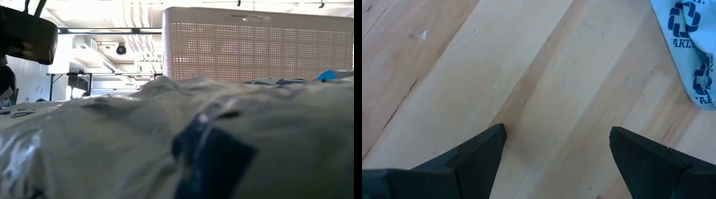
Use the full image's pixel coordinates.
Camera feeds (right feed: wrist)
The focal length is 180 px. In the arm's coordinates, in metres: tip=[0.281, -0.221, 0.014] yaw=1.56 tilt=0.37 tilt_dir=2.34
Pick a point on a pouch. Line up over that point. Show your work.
Pouch: pixel (694, 50)
Spot straight below the gripper: (553, 129)
Gap right in the image: about 0.097 m
Gap up in the image: about 0.053 m
Image right, in the arm's axes = (cos(yaw), sin(yaw)) = (cos(1.56), sin(1.56)) = (0.011, 1.000)
Image up, in the arm's axes = (-sin(yaw), cos(yaw)) = (-1.000, 0.011)
Move = gap right * image right + gap up * image up = 0.097 * (0.011, 1.000) + 0.053 * (-1.000, 0.011) = (-0.052, 0.098) m
Goal = tip + move = (0.281, -0.221) + (-0.052, 0.098) = (0.229, -0.123) m
Distance to move = sqrt((-0.052)^2 + 0.098^2) = 0.111 m
Lined up already (within 0.02 m)? 0.111 >= 0.02, so no
